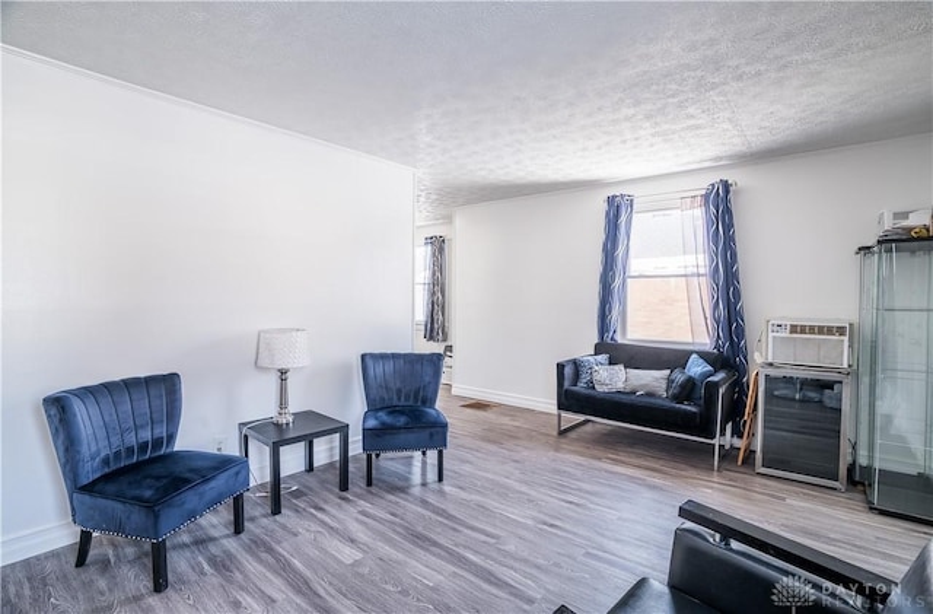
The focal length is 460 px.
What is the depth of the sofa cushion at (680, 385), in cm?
394.7
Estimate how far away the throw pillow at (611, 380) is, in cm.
437.9
